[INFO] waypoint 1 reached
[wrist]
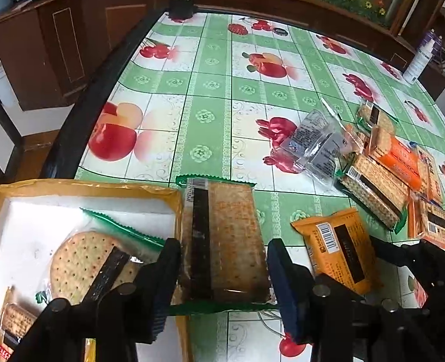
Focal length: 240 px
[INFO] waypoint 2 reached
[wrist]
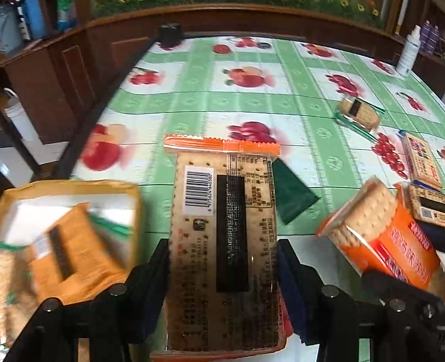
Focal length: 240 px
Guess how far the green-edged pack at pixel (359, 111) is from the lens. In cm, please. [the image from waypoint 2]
The green-edged pack at pixel (359, 111) sits about 32.4cm away.

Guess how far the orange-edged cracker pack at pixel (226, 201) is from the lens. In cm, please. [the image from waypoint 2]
It's 11.9cm away.

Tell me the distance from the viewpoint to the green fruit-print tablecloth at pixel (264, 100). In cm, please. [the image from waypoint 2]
Depth: 35.8cm.

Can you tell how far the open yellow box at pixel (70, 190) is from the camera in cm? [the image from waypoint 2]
19.7cm, roughly.

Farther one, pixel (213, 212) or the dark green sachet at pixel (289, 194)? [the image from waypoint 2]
The dark green sachet at pixel (289, 194) is deeper.

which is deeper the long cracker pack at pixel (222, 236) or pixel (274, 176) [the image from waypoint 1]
Pixel (274, 176) is the more distant one.

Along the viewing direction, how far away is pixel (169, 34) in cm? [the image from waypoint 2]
The depth is 49.0cm.

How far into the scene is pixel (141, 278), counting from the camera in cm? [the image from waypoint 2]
About 8.3cm.

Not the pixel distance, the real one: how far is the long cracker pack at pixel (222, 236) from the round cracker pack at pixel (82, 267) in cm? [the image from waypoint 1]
It comes to 11.0cm.

